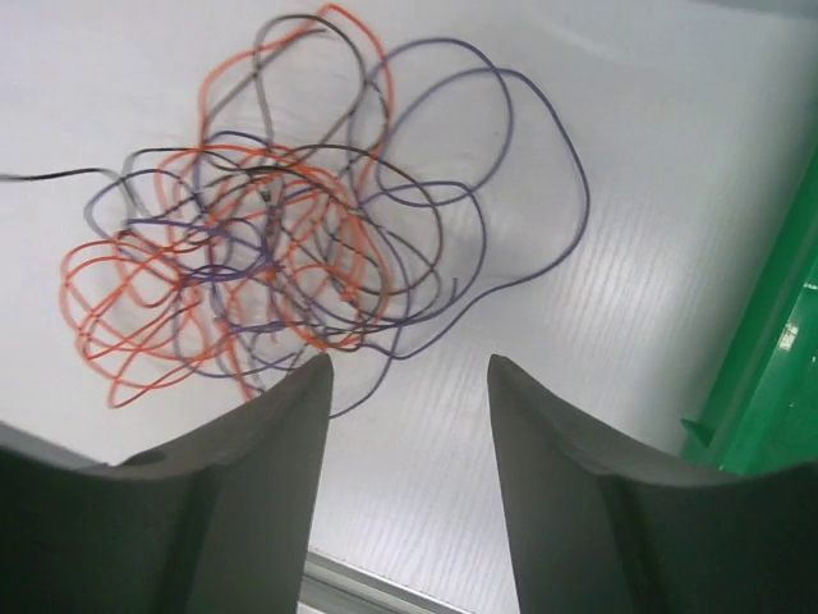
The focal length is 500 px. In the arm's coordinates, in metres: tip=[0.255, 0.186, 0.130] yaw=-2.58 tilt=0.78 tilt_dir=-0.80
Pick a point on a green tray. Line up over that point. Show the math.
Green tray: at (757, 425)
Where the gripper would land: (454, 319)
Gap right in the picture ≈ 0.121 m
Gap up in the picture ≈ -0.028 m
Picture right, in the arm's axes = (cos(yaw), sin(yaw)) = (cos(-2.58), sin(-2.58)) = (-0.846, -0.533)
Picture up, in the arm's axes = (-sin(yaw), cos(yaw)) = (0.533, -0.846)
Move = gap right · picture right + gap up · picture up = 0.121 · (-0.846, -0.533) + (-0.028) · (0.533, -0.846) = (-0.117, -0.041) m
New position = tip + move = (0.255, 0.186) + (-0.117, -0.041) = (0.138, 0.145) m
Distance to move = √((-0.117)² + (-0.041)²) = 0.124 m
Lined up to begin with (within 0.02 m)? 0.124 ≥ 0.02, so no
